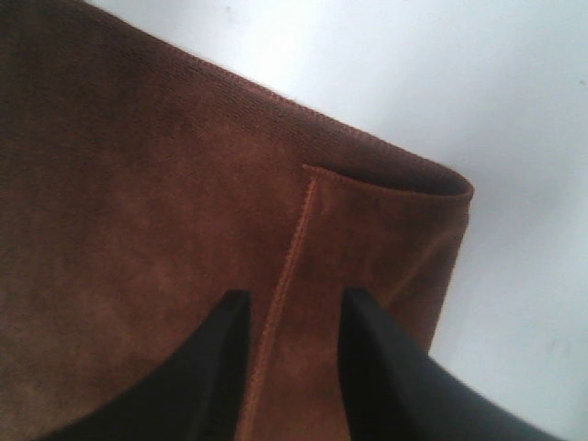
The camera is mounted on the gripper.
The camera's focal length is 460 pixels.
Between the spot at (x=467, y=390) and the spot at (x=457, y=277), the one that comes first in depth is the spot at (x=467, y=390).
Taking depth into account, the spot at (x=457, y=277) and the spot at (x=467, y=390) are 12cm apart.
From the viewpoint, the spot at (x=74, y=248) is farther than the spot at (x=228, y=355) by approximately 10cm.
The actual distance between the spot at (x=228, y=355) and the spot at (x=54, y=282) is close to 13cm.
The spot at (x=309, y=359) lies at a distance from the spot at (x=74, y=248) of about 10cm.
In camera coordinates, the spot at (x=118, y=325) has a depth of 19cm.
